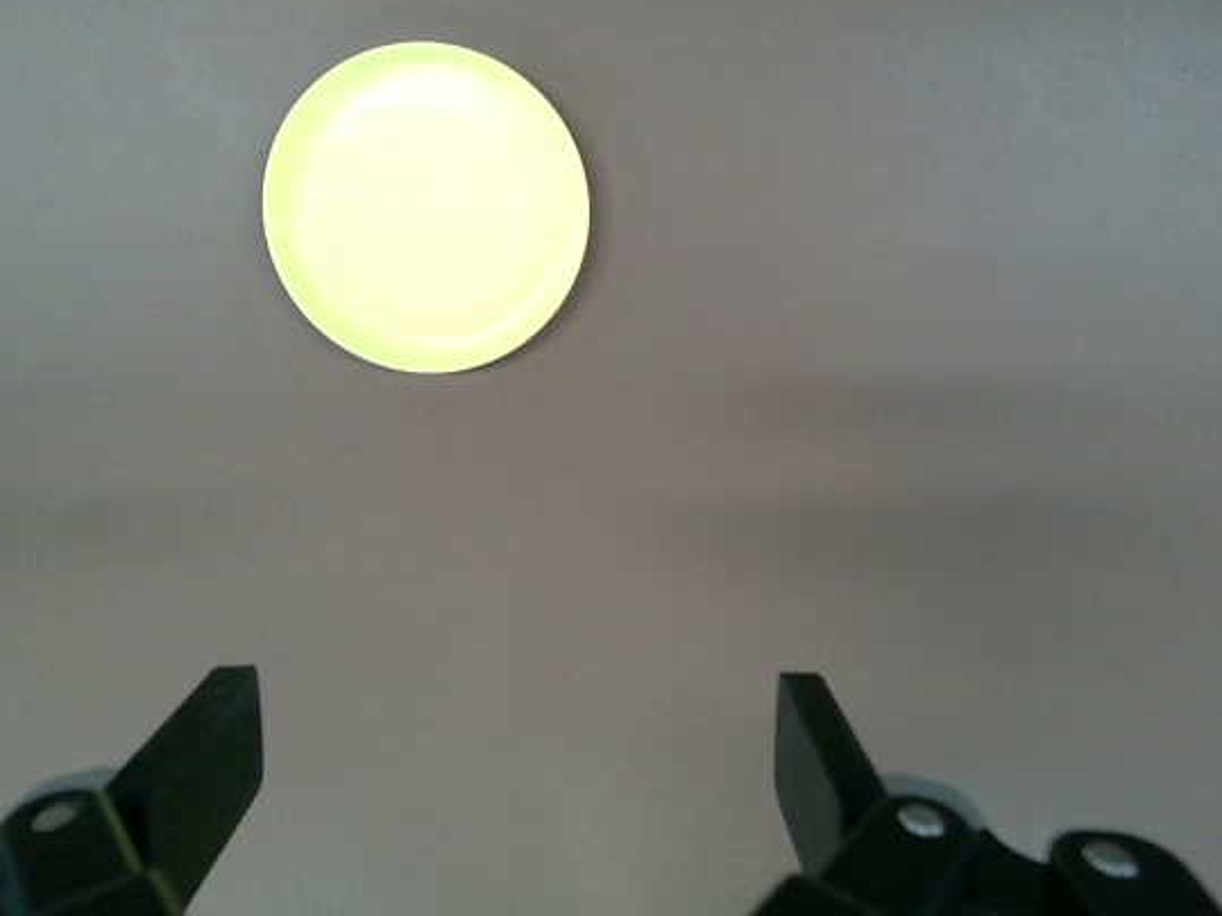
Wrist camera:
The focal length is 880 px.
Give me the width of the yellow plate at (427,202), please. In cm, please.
Around 18.4 cm.
